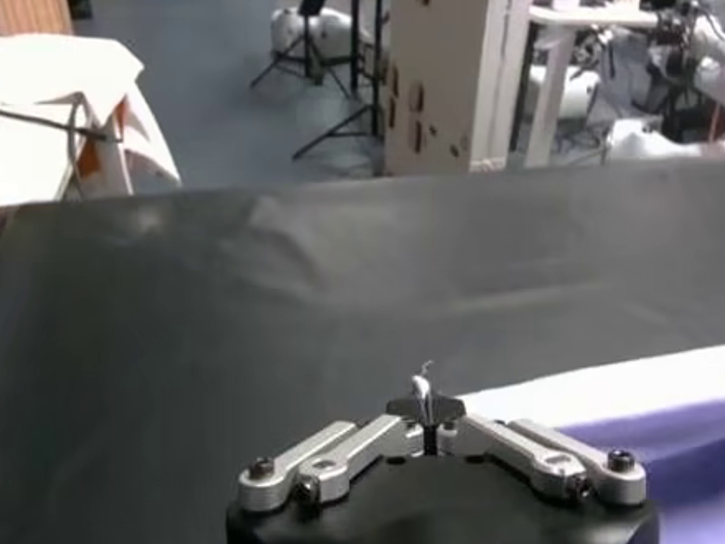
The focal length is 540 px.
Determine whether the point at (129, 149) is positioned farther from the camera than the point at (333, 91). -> no
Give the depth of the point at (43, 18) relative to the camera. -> around 2.0 m
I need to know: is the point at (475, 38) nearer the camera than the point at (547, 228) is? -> no
